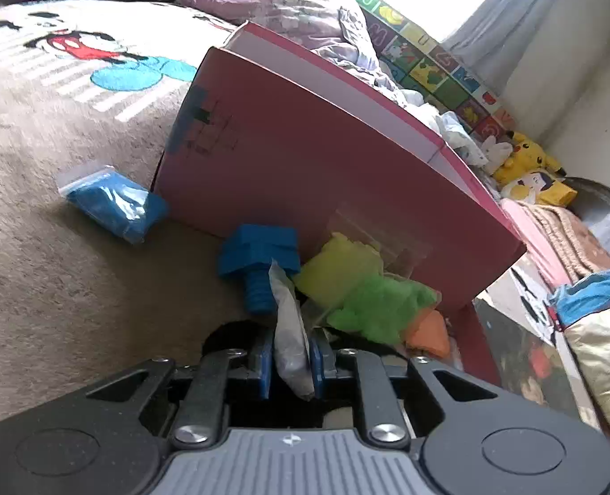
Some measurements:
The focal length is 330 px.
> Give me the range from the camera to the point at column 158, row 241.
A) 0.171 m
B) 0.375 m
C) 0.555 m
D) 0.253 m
A
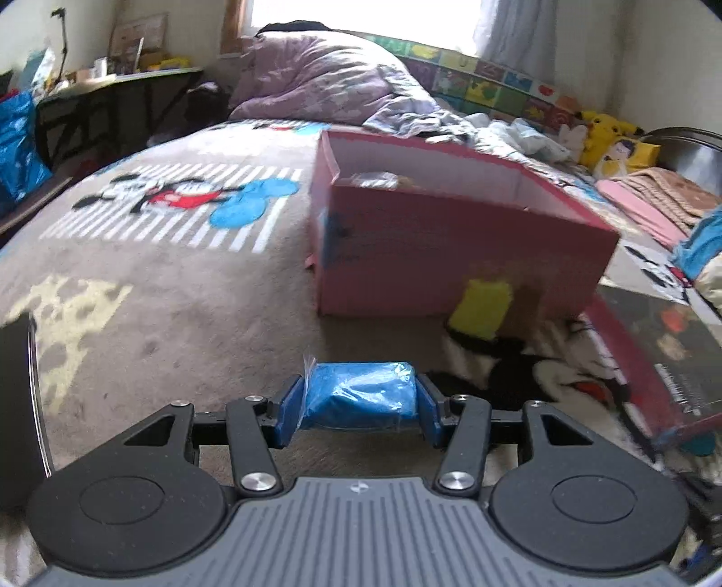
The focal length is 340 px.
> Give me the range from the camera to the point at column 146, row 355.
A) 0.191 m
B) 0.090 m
A
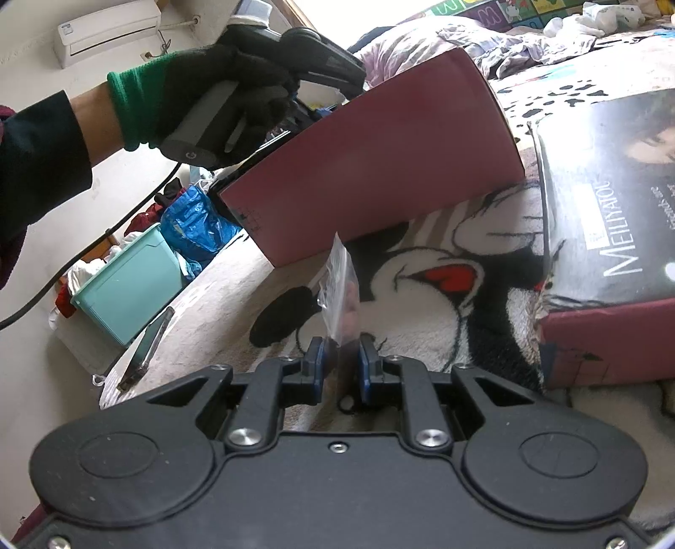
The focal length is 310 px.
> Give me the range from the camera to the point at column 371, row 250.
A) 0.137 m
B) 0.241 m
B
